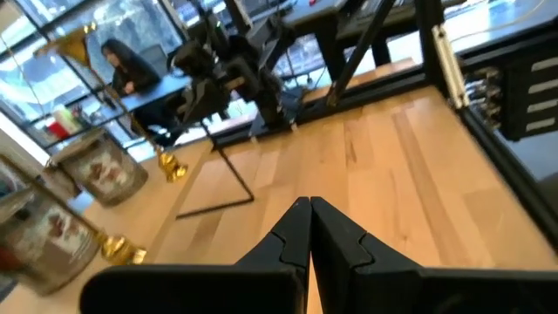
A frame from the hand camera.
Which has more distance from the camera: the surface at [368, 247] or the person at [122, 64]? person at [122, 64]
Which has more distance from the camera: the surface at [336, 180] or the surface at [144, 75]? surface at [144, 75]
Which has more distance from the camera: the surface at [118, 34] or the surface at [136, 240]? surface at [118, 34]
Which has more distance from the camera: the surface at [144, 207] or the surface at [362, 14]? surface at [362, 14]
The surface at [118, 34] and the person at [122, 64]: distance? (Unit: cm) 88.4
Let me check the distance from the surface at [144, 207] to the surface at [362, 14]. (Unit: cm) 88.5
